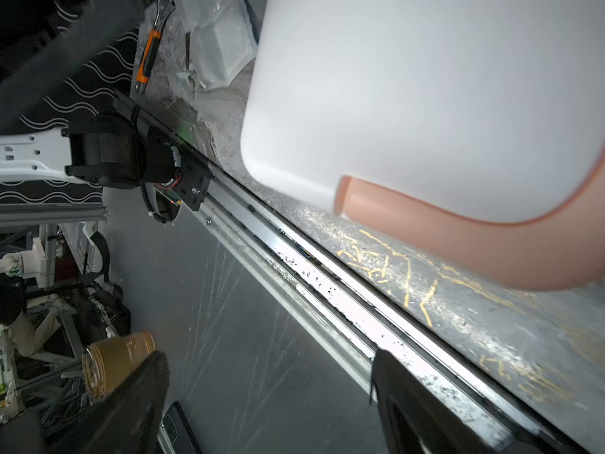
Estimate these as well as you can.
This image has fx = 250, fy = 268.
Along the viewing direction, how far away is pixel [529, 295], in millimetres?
211 mm
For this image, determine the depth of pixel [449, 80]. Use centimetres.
7.3 cm
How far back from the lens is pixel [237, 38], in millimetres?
330 mm
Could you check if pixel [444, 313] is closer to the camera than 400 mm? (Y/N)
Y
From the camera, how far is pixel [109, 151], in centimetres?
30.2 cm
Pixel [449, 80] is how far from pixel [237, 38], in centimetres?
35.0 cm
